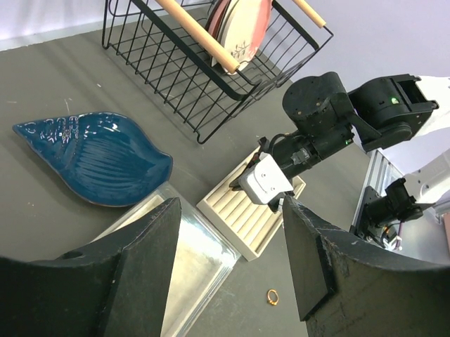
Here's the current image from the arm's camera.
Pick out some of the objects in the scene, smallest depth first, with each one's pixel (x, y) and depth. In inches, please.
clear rectangular tray: [204, 259]; 14.8 in
blue leaf-shaped plate: [106, 159]; 16.6 in
white slatted box: [249, 227]; 19.3 in
black wire dish rack: [177, 68]; 24.5 in
pink plate: [244, 30]; 25.8 in

